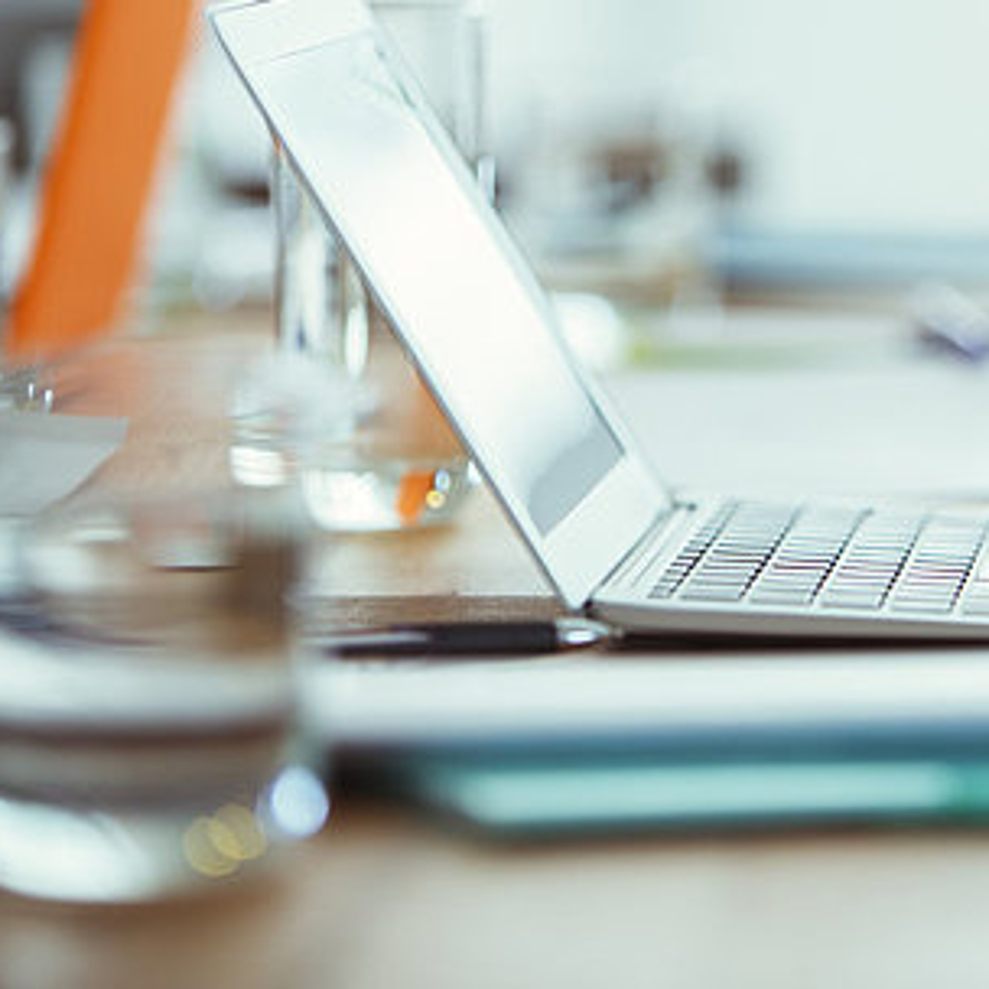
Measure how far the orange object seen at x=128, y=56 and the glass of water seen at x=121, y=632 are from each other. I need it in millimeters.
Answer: about 611 millimeters
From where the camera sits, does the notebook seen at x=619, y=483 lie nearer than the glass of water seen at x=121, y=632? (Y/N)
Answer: N
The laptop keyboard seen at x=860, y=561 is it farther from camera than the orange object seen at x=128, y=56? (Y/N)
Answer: N
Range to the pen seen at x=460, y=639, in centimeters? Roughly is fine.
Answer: about 96 centimeters
